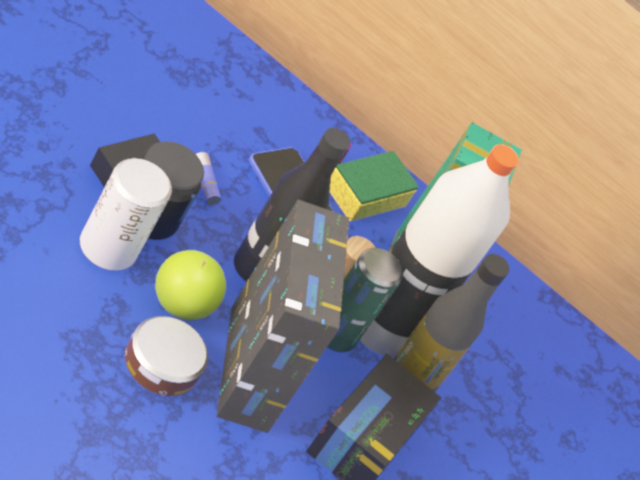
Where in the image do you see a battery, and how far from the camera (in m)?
(209,181), 2.486 m

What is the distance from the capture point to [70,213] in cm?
239.7

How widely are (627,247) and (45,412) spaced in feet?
2.991

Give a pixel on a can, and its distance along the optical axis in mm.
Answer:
(166,356), 2279 mm

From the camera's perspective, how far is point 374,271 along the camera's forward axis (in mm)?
2336

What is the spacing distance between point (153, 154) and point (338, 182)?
282mm

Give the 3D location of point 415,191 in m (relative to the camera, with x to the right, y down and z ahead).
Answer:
(0.115, -0.058, 2.592)

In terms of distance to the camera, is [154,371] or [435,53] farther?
[435,53]

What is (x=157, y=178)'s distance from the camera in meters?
2.310

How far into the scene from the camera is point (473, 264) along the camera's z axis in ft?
7.686

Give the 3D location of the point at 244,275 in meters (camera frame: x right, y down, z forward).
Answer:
(-0.085, 0.040, 2.434)

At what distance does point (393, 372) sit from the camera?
2.351m

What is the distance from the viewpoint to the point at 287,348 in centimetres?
220.6

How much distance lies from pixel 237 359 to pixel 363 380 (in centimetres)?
14.1

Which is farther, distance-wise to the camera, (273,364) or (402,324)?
(402,324)

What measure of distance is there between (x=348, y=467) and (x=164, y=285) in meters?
0.278

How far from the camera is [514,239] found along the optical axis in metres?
2.895

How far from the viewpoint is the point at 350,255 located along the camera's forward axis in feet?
7.883
